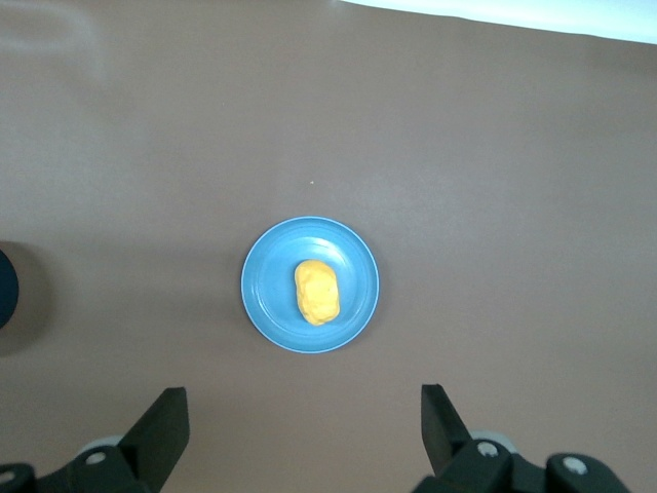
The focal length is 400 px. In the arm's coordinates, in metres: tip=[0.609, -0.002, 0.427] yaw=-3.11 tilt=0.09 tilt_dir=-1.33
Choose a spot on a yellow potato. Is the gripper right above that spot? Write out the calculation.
Yellow potato: at (318, 297)
Where the gripper would land: (325, 283)
Error right in the picture ≈ -0.010 m
Error up in the picture ≈ -0.020 m
Picture right, in the arm's axes = (cos(yaw), sin(yaw)) = (cos(-3.11), sin(-3.11)) = (-1.000, -0.032)
Picture up, in the arm's axes = (-sin(yaw), cos(yaw)) = (0.032, -1.000)
Move = error right × picture right + error up × picture up = -0.010 × (-1.000, -0.032) + (-0.020) × (0.032, -1.000) = (0.009, 0.020) m
Goal = tip + move = (0.609, -0.002) + (0.009, 0.020) = (0.618, 0.018) m
Length of the move = √(0.009² + 0.020²) = 0.022 m
Lined up (within 0.02 m)? 0.022 ≥ 0.02, so no
